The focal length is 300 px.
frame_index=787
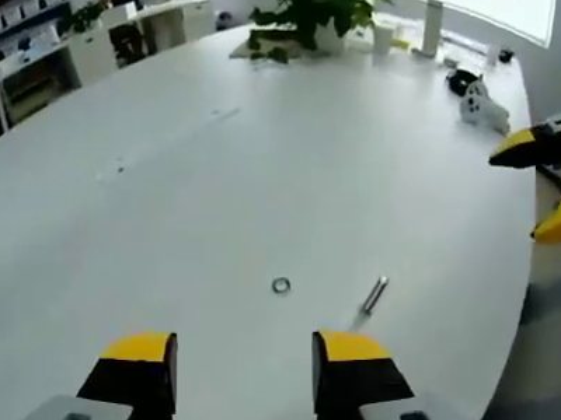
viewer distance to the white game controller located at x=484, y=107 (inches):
20
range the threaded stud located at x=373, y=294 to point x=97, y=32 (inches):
110
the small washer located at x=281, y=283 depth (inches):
12
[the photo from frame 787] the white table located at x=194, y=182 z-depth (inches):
16
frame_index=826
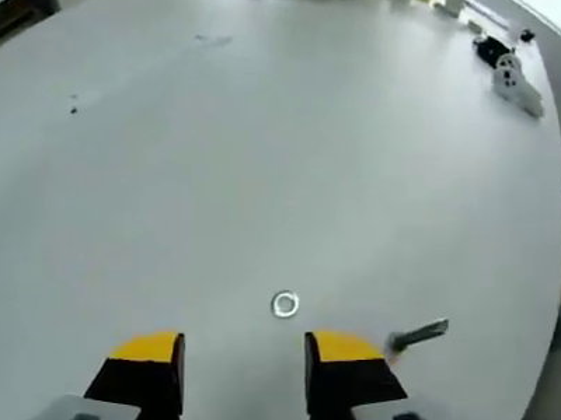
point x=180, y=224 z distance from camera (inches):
9
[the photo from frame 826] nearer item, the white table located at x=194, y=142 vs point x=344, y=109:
white table located at x=194, y=142
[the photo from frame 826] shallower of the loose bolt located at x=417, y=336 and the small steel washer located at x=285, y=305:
loose bolt
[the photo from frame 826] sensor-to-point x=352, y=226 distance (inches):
10
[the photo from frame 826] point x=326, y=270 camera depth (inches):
9
